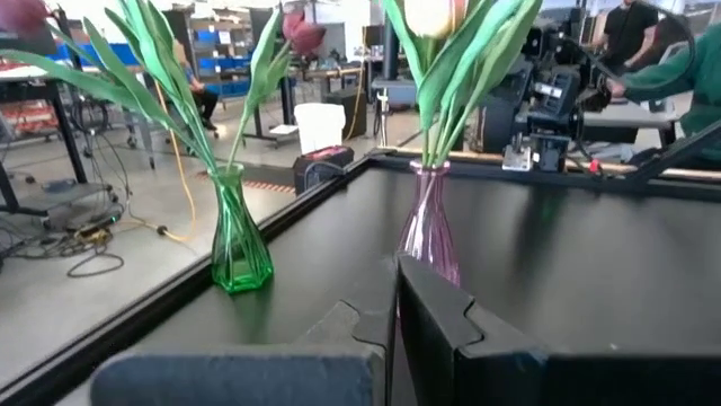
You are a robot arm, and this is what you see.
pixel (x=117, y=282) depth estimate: 188 cm
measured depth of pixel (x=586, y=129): 95 cm
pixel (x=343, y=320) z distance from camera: 7 cm
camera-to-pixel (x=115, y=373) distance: 4 cm
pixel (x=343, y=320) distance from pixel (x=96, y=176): 380 cm
